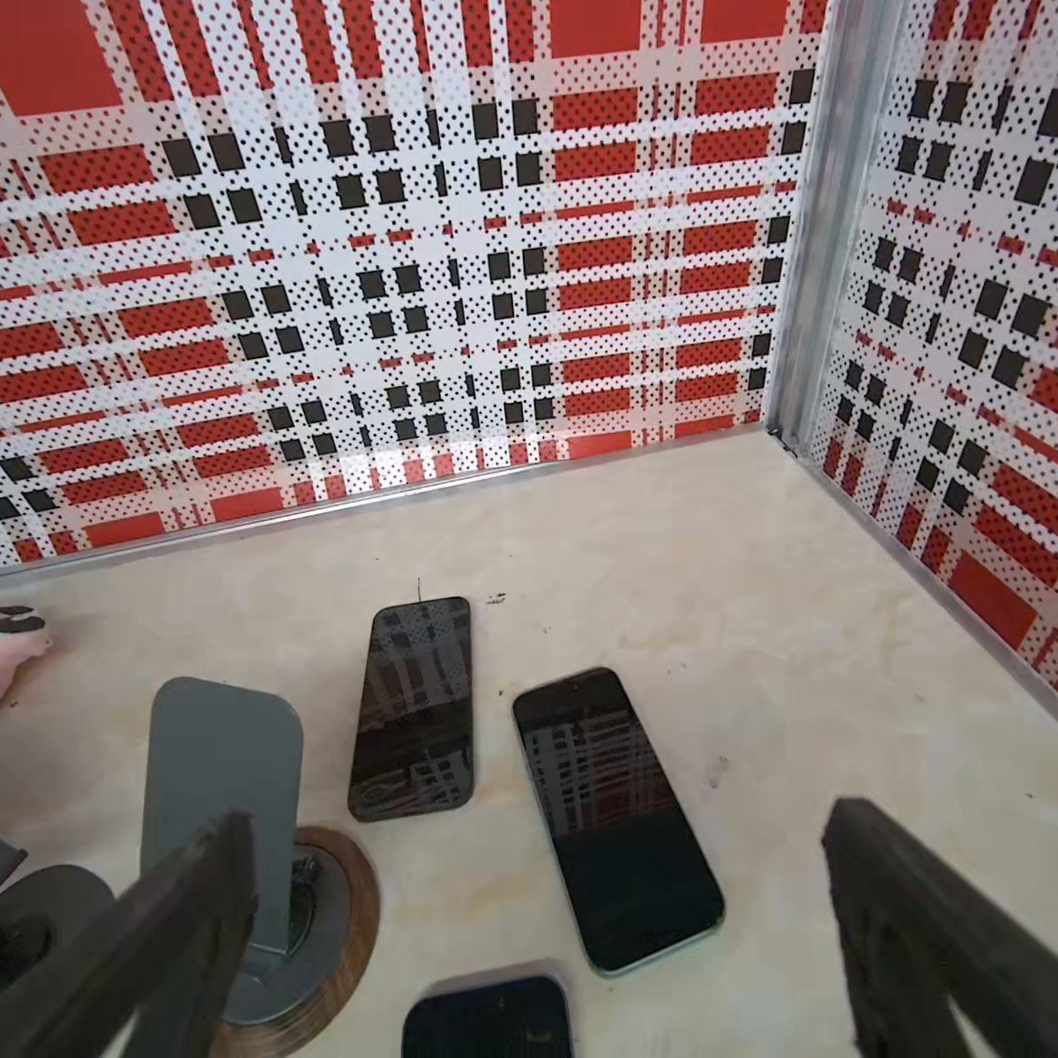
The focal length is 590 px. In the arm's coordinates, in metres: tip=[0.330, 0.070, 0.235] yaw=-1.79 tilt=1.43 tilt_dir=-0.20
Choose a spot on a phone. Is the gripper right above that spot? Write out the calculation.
Phone: at (645, 894)
Spot straight below the gripper: below the image
Gap right in the image ≈ 0.031 m
Gap up in the image ≈ 0.087 m
Image right, in the arm's axes = (cos(yaw), sin(yaw)) = (cos(-1.79), sin(-1.79)) = (-0.217, -0.976)
Image up, in the arm's axes = (-sin(yaw), cos(yaw)) = (0.976, -0.217)
Move = gap right · image right + gap up · image up = 0.031 · (-0.217, -0.976) + 0.087 · (0.976, -0.217) = (0.078, -0.049) m
Target = tip + move = (0.330, 0.070) + (0.078, -0.049) = (0.408, 0.021) m
Distance to move = √(0.078² + (-0.049)²) = 0.092 m
Lined up (within 0.02 m)? 0.092 ≥ 0.02, so no
